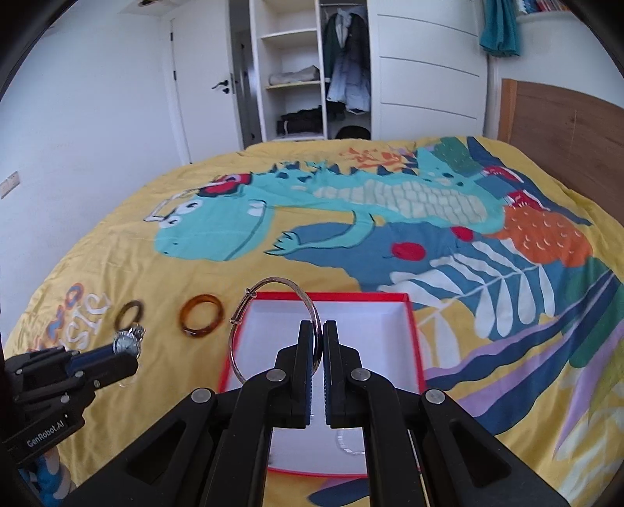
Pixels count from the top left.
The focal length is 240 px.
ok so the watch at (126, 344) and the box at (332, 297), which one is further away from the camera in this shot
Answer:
The box
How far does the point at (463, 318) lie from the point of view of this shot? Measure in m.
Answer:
0.276 m
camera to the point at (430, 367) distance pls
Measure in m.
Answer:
0.239 m
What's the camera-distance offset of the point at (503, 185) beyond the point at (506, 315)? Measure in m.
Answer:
0.227 m
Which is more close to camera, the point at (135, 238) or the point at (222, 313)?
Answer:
The point at (222, 313)
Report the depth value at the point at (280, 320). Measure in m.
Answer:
0.307 m
